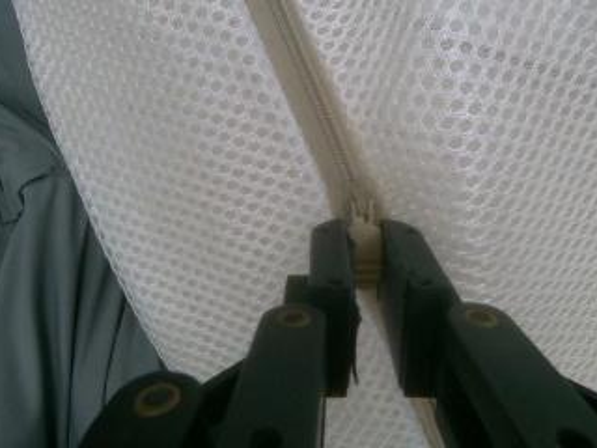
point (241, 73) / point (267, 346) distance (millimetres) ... 63
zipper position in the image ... (312, 84)
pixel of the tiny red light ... No tiny red light in this image
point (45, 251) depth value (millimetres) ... 221
